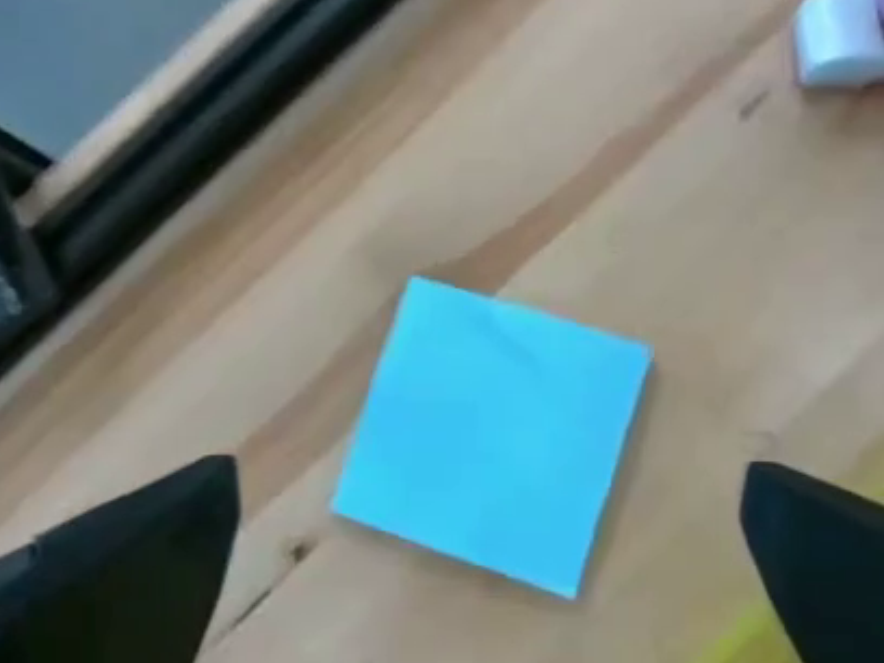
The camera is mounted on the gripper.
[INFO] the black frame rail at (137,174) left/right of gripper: left
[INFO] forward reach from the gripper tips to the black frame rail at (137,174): 13.9 centimeters
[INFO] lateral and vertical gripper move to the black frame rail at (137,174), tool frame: left by 11.0 centimeters; up by 3.8 centimeters
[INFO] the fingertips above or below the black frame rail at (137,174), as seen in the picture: below
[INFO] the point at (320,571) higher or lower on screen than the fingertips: lower
